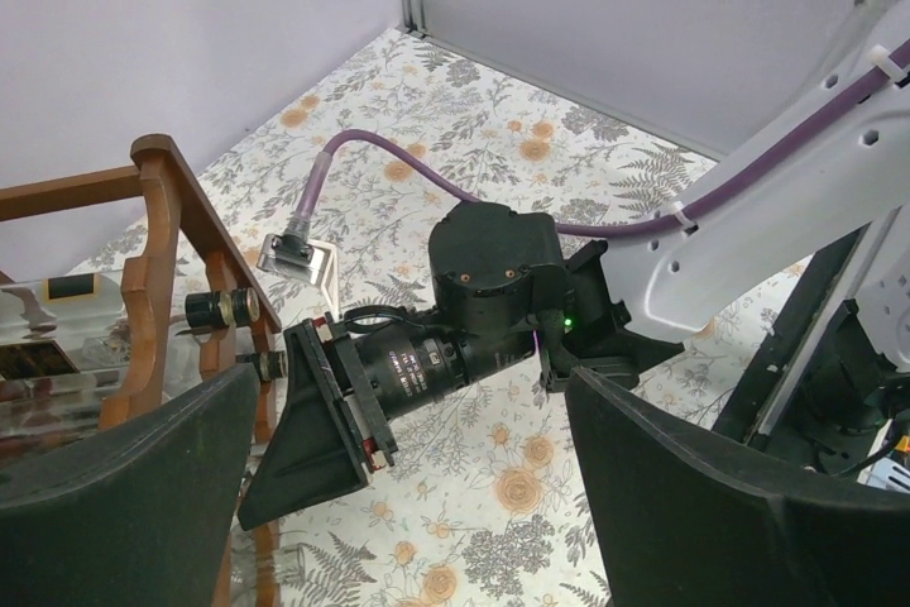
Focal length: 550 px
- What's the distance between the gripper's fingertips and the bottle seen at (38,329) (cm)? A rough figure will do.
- 40 centimeters
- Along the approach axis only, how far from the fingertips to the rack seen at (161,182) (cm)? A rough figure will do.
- 23 centimeters
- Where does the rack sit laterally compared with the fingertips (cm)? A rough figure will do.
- left 18 centimeters
